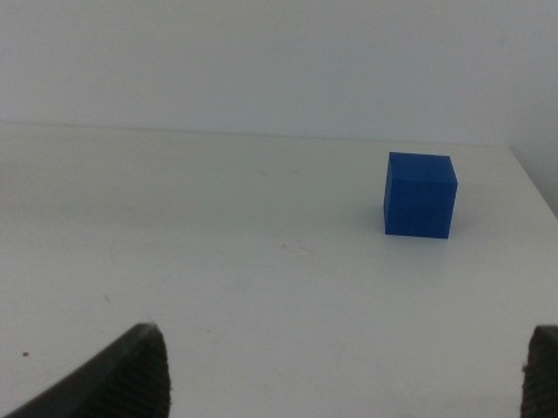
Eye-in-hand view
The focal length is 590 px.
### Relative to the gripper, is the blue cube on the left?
Nope

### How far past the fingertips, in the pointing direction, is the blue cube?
32.6 cm

